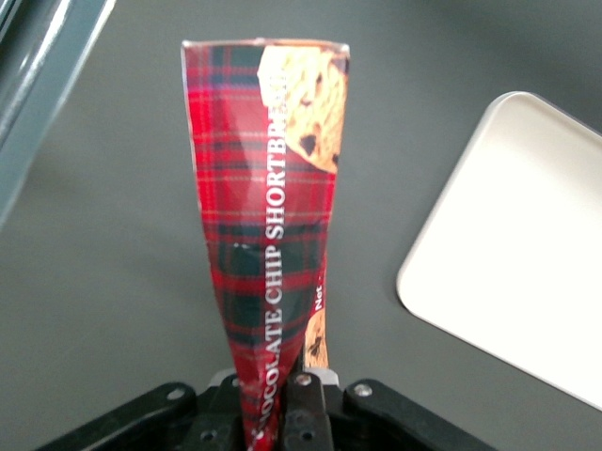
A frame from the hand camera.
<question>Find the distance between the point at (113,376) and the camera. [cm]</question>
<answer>40.1 cm</answer>
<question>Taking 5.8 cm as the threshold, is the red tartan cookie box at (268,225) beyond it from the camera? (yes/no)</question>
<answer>yes</answer>
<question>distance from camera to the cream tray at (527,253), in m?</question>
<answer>0.419 m</answer>
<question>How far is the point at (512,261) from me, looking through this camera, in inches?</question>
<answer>16.5 in</answer>
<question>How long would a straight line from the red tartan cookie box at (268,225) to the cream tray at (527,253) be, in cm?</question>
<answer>42.9 cm</answer>
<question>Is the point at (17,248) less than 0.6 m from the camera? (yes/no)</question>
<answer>yes</answer>
